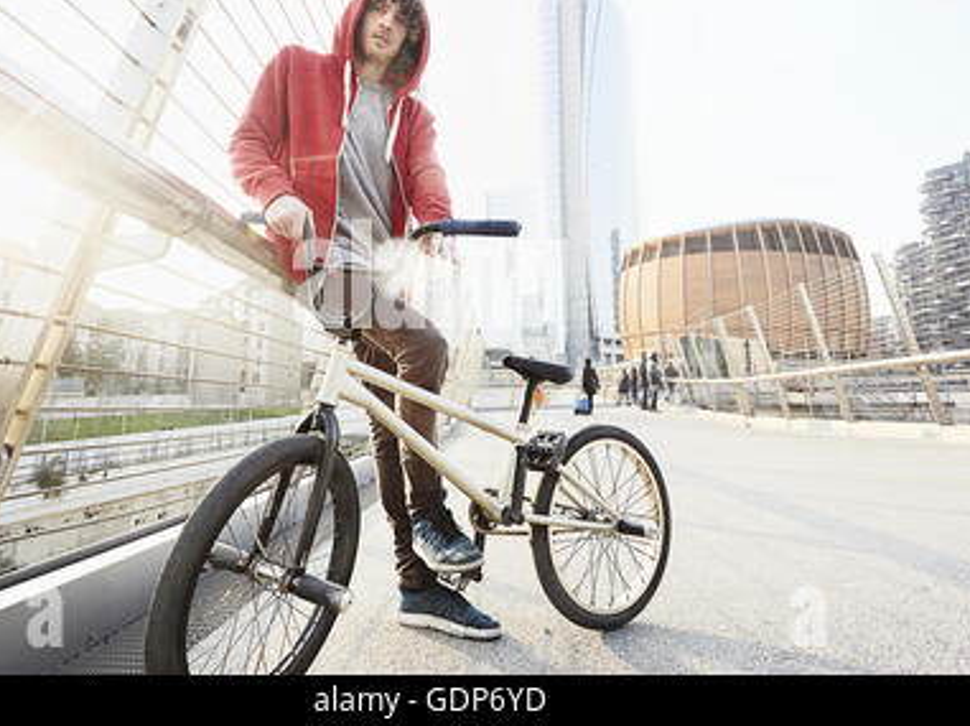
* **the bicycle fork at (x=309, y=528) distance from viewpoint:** 1.19 metres.
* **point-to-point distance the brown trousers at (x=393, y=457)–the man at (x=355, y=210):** 0.67 metres.
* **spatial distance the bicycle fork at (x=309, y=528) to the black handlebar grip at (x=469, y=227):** 0.73 metres.
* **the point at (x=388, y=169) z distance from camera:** 1.74 metres.
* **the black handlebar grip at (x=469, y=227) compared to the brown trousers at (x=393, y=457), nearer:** The black handlebar grip.
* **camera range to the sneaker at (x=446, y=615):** 1.47 metres.
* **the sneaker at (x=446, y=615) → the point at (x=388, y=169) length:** 1.18 metres.
